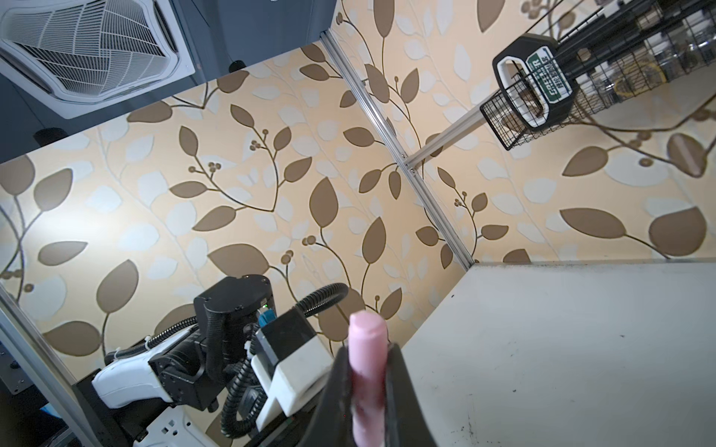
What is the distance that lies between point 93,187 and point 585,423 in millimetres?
1059

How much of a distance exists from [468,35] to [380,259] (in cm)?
61.8

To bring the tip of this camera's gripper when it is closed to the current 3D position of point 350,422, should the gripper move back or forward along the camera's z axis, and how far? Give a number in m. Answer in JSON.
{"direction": "back", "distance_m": 0.025}

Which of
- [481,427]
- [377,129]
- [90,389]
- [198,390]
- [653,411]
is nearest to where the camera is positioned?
[198,390]

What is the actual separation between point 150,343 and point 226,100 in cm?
66.6

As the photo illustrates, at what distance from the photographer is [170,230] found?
656mm

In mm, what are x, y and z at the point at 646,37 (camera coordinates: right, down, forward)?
(294, -178, 263)

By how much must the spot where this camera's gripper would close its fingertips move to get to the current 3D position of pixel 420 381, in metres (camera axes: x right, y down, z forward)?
(0.126, 0.314, 0.499)

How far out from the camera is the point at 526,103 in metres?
0.392

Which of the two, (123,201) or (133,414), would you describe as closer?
(133,414)

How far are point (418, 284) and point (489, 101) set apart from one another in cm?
62.3

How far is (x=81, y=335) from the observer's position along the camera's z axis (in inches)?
22.32

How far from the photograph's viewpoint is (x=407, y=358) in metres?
0.696

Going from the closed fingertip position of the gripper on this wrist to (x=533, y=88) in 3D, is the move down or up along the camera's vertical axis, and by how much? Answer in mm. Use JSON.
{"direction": "up", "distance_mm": 231}

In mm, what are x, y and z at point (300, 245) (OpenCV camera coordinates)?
(-204, 82, 766)

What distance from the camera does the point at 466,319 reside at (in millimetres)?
678

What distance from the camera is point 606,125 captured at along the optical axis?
0.452m

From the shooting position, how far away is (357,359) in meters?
0.074

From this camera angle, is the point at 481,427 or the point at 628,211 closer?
the point at 481,427

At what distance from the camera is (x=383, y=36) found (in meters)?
0.733

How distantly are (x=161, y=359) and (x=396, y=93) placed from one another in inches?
31.84

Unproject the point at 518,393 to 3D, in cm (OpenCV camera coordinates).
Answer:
(25.9, 28.4, 42.9)

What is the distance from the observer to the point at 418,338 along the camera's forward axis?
0.740 m

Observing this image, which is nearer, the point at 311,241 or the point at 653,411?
the point at 653,411

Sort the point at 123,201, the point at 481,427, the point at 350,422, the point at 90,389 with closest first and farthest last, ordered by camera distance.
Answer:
the point at 350,422 < the point at 90,389 < the point at 481,427 < the point at 123,201

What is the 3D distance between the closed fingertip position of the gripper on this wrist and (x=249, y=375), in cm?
13.9

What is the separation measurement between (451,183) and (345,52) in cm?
57.6
